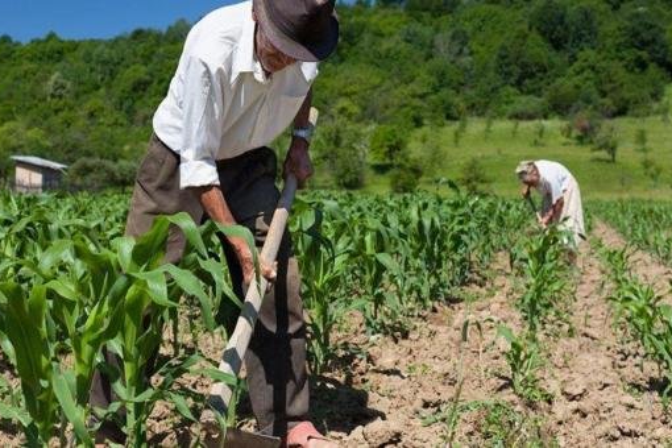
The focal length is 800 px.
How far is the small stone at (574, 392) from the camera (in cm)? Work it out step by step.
Edges: (562, 391), (587, 391)
True span ≈ 10.8 cm
Span in the image = 587 - 562 = 25 px
Distance = focal length * true span / span in the image = 800 * 10.8 / 25 = 345.6 cm
